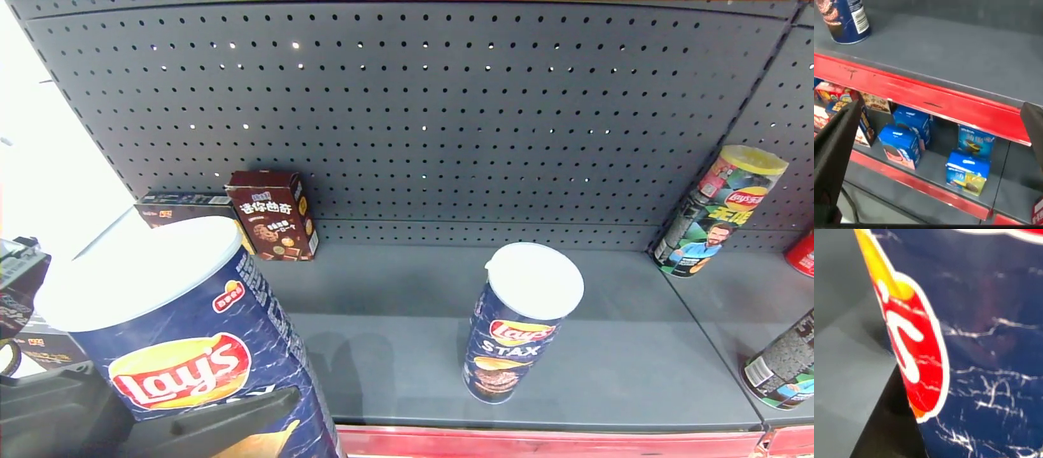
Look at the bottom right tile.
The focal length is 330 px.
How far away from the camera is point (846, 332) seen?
0.39m

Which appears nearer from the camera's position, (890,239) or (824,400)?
(890,239)

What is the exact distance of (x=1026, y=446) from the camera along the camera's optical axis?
6.1 cm

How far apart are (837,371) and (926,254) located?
31.8cm

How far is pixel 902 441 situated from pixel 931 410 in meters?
0.02

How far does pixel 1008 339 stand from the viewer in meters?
0.05

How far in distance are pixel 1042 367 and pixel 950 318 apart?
1.6 cm

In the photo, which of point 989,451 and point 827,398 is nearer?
point 989,451

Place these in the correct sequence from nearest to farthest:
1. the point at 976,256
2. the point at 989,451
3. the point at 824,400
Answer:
the point at 976,256, the point at 989,451, the point at 824,400

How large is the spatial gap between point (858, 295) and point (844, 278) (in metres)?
0.04

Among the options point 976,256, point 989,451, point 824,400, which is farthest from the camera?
point 824,400

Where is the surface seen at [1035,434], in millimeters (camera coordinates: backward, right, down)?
(-58, 19, 16)

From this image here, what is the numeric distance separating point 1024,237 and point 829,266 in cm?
46.2

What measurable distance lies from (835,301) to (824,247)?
121 mm

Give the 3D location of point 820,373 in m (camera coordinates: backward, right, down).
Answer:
(-0.339, -0.104, 0.029)

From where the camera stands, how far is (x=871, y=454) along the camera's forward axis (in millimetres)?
78

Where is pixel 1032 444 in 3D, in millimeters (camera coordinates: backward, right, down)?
(-60, 19, 19)

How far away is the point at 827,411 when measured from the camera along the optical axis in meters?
0.31

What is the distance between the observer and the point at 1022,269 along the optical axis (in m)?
0.04

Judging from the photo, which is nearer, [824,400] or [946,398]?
[946,398]

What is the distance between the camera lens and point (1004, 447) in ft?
0.21

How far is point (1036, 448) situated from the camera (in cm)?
6.1

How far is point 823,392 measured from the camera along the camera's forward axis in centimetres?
32.4
